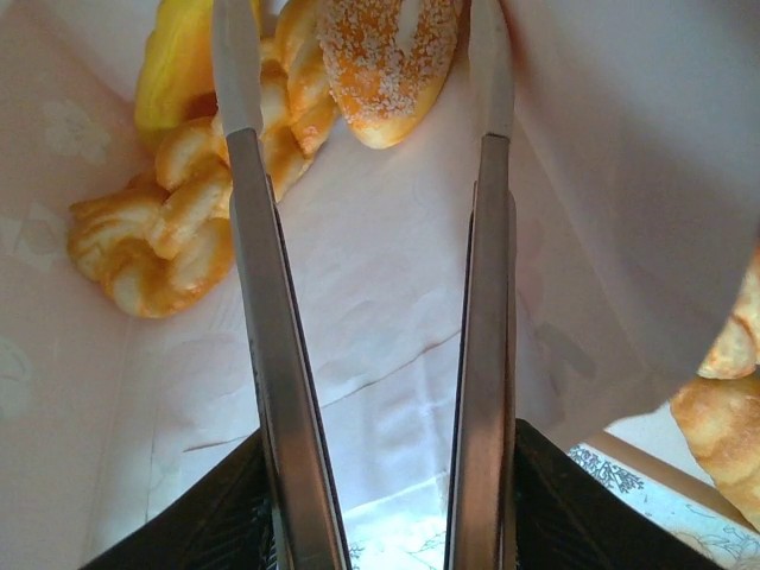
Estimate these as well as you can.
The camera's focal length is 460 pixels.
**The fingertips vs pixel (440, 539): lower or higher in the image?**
Higher.

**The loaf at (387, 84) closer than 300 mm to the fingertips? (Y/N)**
Y.

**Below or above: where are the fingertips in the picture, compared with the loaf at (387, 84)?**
Below.

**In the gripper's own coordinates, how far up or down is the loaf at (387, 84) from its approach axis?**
Up: 61 mm.

